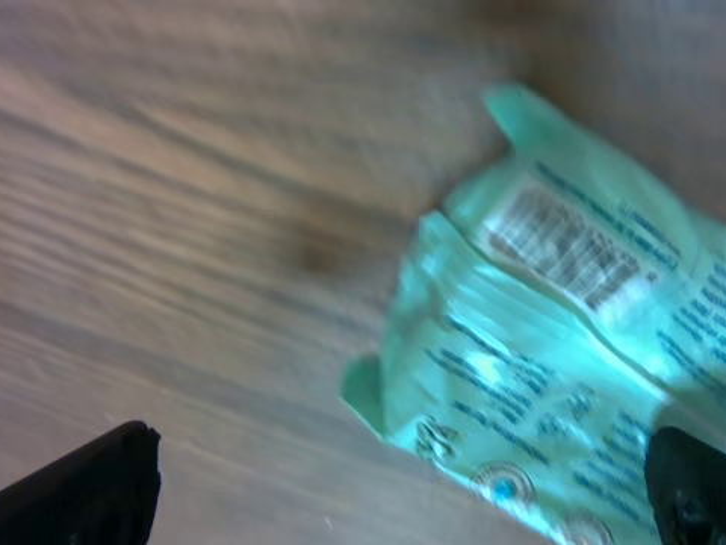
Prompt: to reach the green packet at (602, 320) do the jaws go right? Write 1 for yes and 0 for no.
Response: 1

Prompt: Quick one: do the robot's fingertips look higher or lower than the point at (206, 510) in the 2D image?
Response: higher

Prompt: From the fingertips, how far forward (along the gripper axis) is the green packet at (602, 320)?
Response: 0.9 in

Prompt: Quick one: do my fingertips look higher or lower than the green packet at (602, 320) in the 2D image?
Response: lower

